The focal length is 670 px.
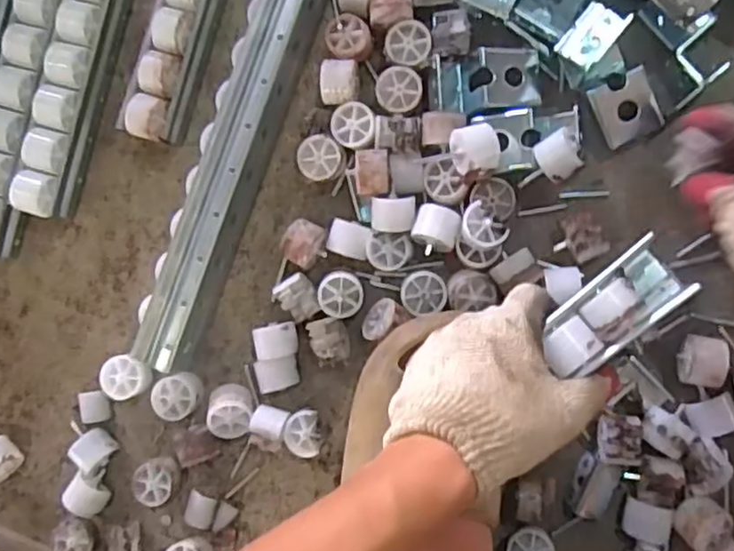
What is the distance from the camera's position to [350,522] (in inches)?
12.92

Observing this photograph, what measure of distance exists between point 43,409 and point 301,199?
288 mm

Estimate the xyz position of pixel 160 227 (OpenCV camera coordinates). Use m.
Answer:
(-0.174, -0.040, 0.572)

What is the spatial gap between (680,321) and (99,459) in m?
0.476

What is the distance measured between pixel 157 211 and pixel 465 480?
0.358 m

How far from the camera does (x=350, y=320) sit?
21.44 inches

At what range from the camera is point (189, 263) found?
0.527 meters

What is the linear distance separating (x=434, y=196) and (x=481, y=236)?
0.054 metres

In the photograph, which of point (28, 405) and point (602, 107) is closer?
point (602, 107)

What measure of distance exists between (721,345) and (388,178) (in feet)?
0.882

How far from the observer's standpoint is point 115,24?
561 mm

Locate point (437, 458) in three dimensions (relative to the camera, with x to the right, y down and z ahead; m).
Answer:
(0.037, 0.094, 0.352)

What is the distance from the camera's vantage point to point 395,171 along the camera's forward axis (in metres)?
0.519

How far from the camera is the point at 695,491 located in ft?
1.578

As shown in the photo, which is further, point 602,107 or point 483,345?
point 602,107

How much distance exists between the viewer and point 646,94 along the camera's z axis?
0.491 meters

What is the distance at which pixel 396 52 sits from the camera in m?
0.517

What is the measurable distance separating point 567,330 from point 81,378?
41.1cm

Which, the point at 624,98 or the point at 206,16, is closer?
the point at 624,98

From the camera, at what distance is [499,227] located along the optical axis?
0.484 metres

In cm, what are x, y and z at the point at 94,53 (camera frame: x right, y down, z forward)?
(-22.3, -18.2, 55.0)

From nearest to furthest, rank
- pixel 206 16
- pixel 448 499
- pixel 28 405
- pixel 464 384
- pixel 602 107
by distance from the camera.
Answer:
1. pixel 448 499
2. pixel 464 384
3. pixel 602 107
4. pixel 206 16
5. pixel 28 405

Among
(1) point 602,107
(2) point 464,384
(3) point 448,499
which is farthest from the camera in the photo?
(1) point 602,107
